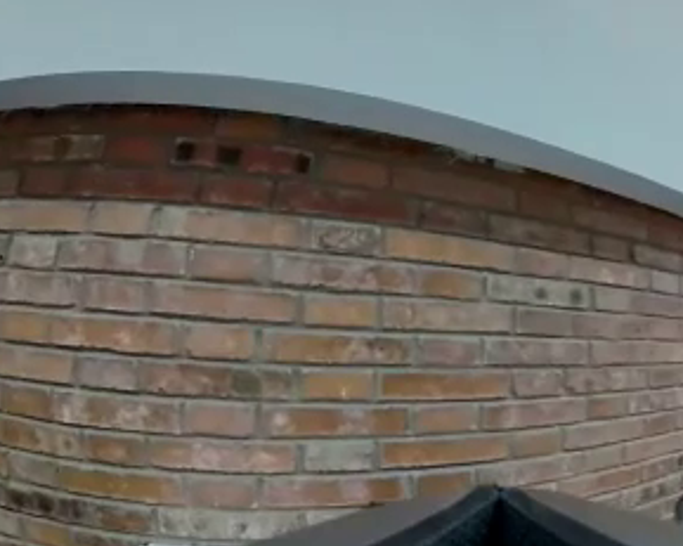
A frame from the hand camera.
1. At what distance from the camera does point (452, 218) appear? (Unit: millimetres) Number only.
614
2. At what distance from the camera does point (306, 499) appear? (Unit: millimetres) Number only.
548
3. At what distance from the camera does point (230, 391) appear? (Unit: millimetres) Number only.
574
4. At what distance from the camera does point (436, 313) appear? (Unit: millimetres) Number only.
592
5. At what distance from the camera does point (466, 372) appear? (Unit: millimetres) Number only.
577
6. At what distance from the camera does point (339, 478) appear? (Unit: millimetres) Number only.
553
7. Work out how far point (670, 83) is from the camera's viewpoint. (Unit: millimetres) Number only.
524
